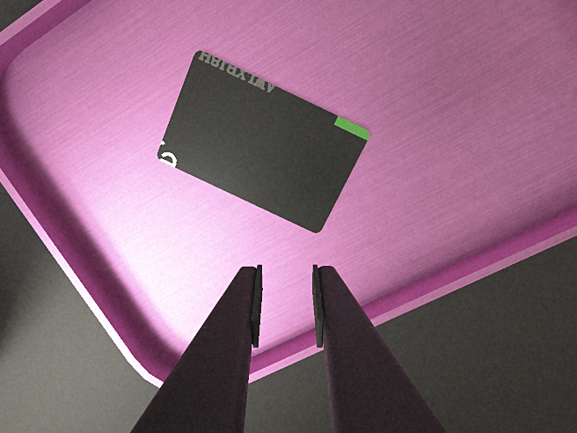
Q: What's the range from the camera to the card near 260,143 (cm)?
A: About 21.1 cm
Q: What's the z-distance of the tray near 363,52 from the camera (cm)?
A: About 19.8 cm
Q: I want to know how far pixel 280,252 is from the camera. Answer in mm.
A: About 225 mm
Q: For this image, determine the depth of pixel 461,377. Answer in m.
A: About 0.239 m
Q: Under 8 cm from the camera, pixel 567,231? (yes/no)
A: No
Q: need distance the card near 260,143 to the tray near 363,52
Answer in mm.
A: About 60 mm
